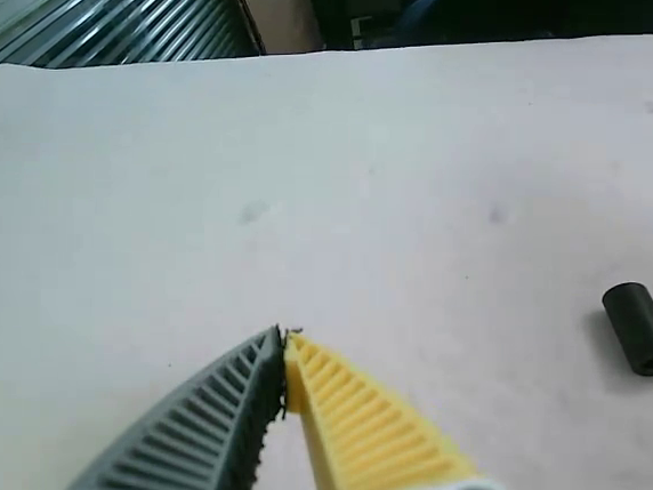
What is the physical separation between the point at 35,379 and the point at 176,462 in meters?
0.205

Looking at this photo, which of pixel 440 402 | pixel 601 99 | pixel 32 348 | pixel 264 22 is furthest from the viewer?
pixel 264 22

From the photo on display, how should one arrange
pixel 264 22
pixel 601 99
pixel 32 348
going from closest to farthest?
pixel 32 348 → pixel 601 99 → pixel 264 22

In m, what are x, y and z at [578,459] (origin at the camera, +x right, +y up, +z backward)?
(0.090, -0.076, -0.187)

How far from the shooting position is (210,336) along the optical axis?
0.826 feet

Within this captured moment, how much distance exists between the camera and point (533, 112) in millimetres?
335

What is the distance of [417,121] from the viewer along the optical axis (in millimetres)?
351

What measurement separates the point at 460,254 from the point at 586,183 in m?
0.085

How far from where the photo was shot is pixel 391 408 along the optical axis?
0.101 metres

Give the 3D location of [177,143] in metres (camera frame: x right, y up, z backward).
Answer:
(-0.111, 0.076, -0.381)

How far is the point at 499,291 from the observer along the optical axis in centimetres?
24.3

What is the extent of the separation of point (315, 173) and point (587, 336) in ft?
0.591

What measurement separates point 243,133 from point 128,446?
0.314 m

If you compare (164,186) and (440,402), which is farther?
(164,186)

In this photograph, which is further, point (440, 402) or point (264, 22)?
point (264, 22)

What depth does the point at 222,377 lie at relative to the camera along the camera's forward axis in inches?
4.22

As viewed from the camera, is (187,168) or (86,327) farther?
(187,168)

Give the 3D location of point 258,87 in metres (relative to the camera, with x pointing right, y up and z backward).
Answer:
(-0.056, 0.130, -0.421)

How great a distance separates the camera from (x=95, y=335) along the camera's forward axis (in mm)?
264

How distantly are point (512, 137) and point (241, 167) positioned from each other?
17.5 centimetres

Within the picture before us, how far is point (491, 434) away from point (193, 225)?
201 millimetres

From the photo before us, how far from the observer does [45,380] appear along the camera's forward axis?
0.248 m

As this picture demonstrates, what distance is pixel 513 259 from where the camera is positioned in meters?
0.255
